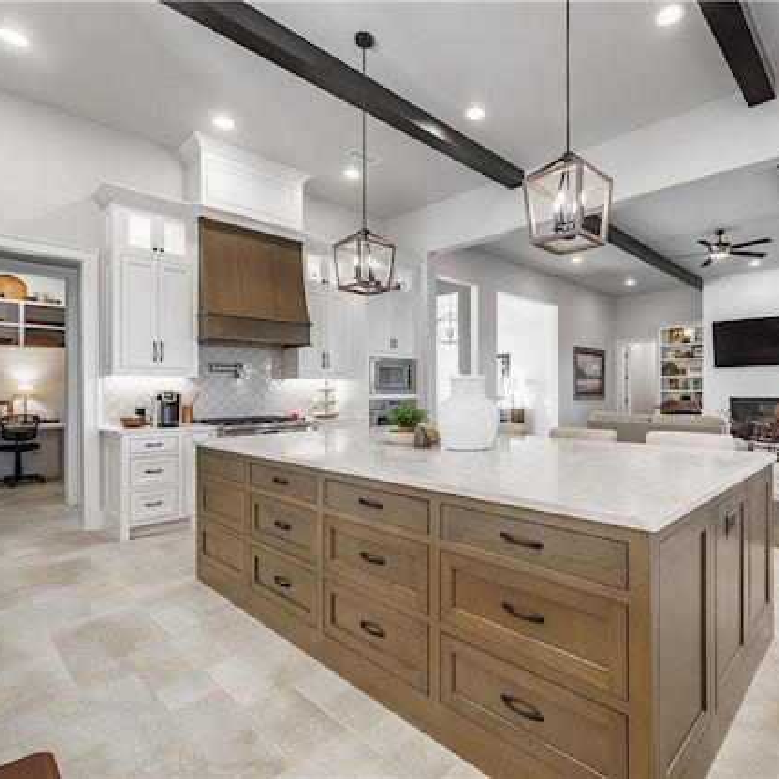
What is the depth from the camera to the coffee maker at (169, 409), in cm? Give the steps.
Edges: (168, 390), (168, 427)
Physical size across the view ≈ 31.1 cm
Size in the image = 427 - 390 = 37 px
Focal length ≈ 520 px
Depth = focal length * physical size / size in the image = 520 * 31.1 / 37 = 437.1 cm
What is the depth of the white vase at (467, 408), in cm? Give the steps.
Edges: (467, 375), (467, 451)
Physical size across the view ≈ 35.7 cm
Size in the image = 451 - 375 = 76 px
Depth = focal length * physical size / size in the image = 520 * 35.7 / 76 = 244.3 cm
